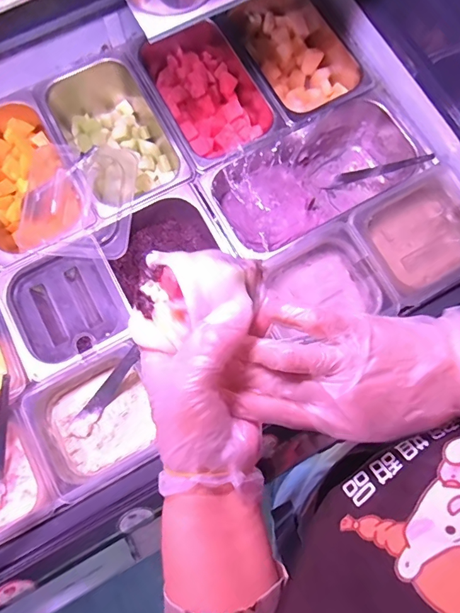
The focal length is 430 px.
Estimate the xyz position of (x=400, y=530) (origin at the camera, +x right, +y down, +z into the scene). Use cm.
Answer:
(10.5, 13.8, 26.4)

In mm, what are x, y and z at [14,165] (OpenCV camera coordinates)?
(-343, -226, 685)

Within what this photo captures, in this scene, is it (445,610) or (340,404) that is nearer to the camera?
(445,610)

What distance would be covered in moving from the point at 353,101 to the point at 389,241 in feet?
0.764

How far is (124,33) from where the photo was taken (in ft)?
2.257

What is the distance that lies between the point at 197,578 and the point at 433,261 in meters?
0.550

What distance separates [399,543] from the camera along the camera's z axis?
0.257 meters

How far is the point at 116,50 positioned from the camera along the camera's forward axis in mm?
691

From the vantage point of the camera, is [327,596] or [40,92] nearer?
[327,596]

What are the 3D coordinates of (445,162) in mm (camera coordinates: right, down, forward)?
(328, -221, 655)

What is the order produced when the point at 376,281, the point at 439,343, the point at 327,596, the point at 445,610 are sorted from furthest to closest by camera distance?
the point at 376,281, the point at 439,343, the point at 327,596, the point at 445,610

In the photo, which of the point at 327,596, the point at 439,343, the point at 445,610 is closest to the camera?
the point at 445,610

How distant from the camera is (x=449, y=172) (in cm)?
63.2

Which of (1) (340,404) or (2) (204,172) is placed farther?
(2) (204,172)

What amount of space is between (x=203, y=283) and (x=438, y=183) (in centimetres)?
51.6

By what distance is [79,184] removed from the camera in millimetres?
643

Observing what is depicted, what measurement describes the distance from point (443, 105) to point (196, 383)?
1.924ft

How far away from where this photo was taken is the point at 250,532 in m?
0.275

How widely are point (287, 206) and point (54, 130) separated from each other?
0.379 metres

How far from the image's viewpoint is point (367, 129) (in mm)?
719

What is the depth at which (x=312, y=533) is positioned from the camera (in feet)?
0.969

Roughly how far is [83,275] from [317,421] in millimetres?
458

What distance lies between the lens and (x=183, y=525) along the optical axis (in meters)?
0.264
